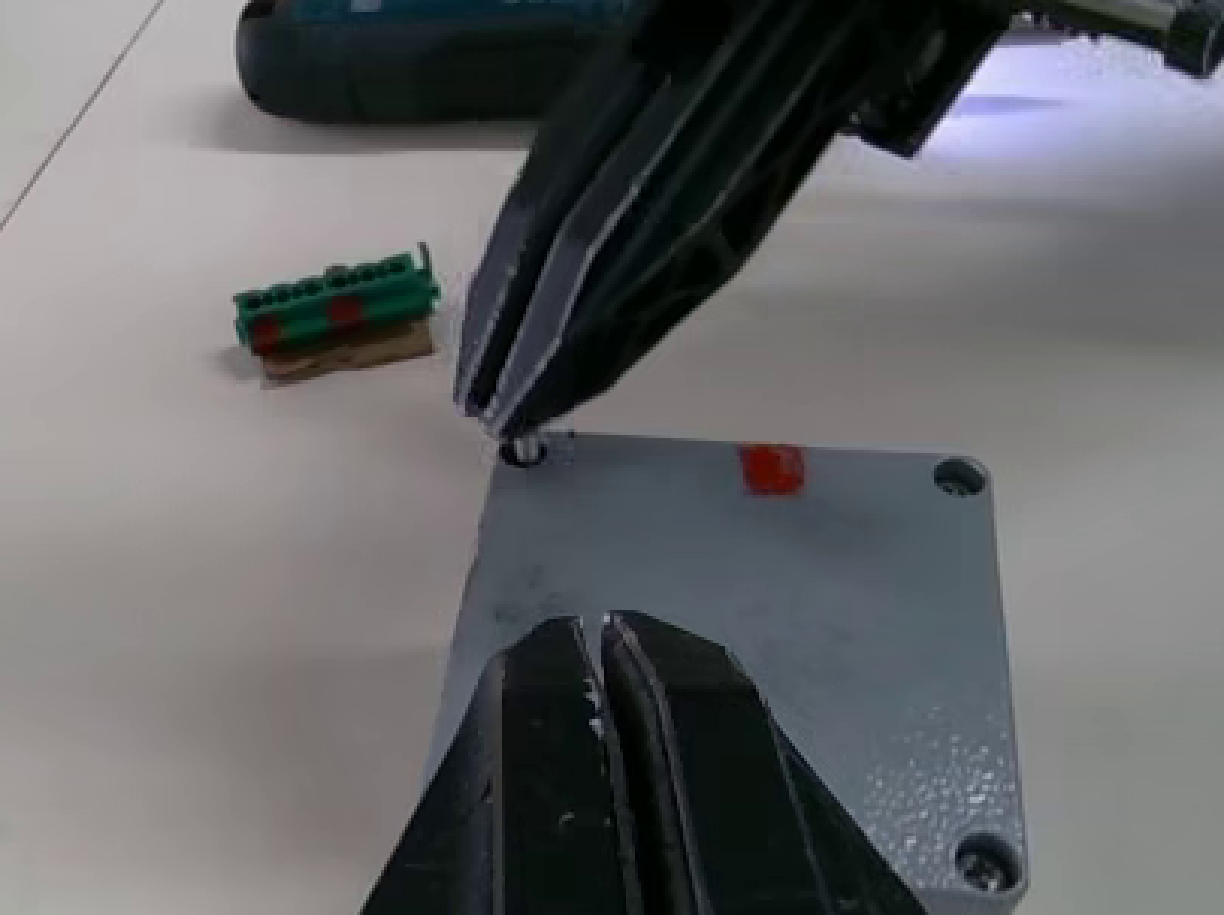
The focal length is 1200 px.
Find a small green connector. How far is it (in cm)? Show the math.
Position in the image: (388, 291)
Opposite edges: (238, 326), (435, 278)
Span in the image = sqrt((435 - 238)**2 + (326 - 278)**2) = 203 px
Actual span ~ 4.9 cm
Depth = focal length * actual span / span in the image = 1200 * 4.9 / 203 = 29.0 cm
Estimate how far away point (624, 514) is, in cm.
17.8
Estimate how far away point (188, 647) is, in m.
0.247
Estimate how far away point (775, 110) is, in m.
0.156
